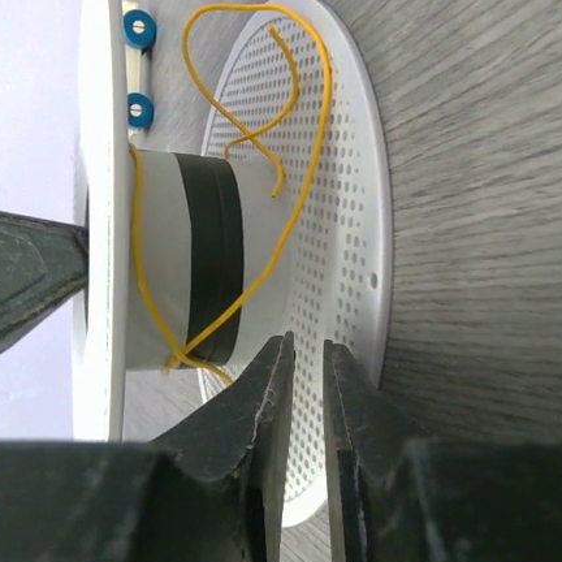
| sensor-to-white perforated plastic spool at pixel column 338, row 302 distance | 16 centimetres |
| hand lateral shift for the white perforated plastic spool at pixel column 338, row 302 | Right by 1 centimetre |
